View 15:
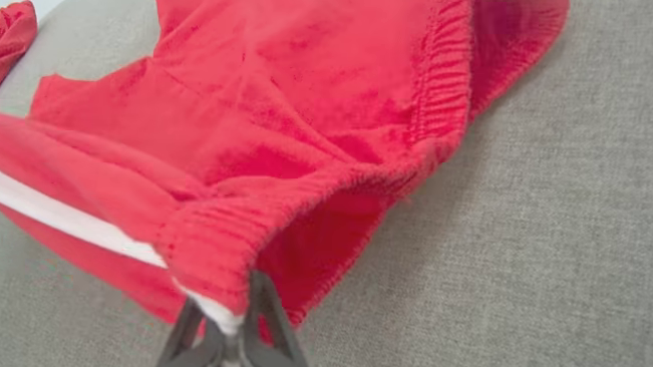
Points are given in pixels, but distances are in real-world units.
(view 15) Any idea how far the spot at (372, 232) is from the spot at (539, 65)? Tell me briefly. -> Somewhere around 9.1 centimeters.
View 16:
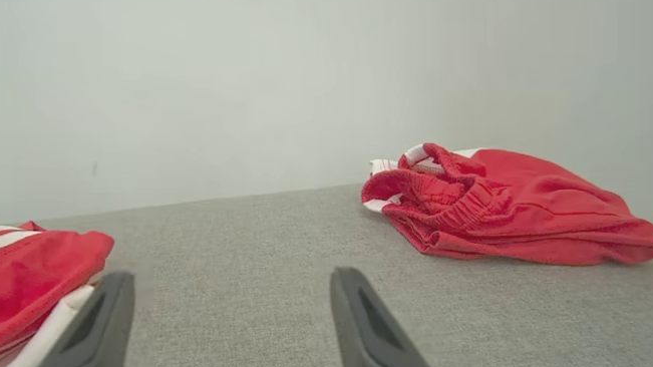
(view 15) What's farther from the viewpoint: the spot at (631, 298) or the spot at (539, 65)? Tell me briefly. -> Probably the spot at (539, 65).
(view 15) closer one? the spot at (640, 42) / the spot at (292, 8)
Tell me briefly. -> That would be the spot at (640, 42).
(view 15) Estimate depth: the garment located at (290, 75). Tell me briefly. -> The camera is 23.7 centimeters from the garment located at (290, 75).
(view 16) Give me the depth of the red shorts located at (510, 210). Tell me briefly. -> Maybe 32.6 centimeters.
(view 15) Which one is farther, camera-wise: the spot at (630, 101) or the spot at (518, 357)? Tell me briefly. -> The farther one is the spot at (630, 101).
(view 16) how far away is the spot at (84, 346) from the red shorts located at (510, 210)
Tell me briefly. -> Somewhere around 29.3 centimeters.
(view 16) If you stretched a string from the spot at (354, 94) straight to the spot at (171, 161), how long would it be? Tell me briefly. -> It comes to 23.9 centimeters.
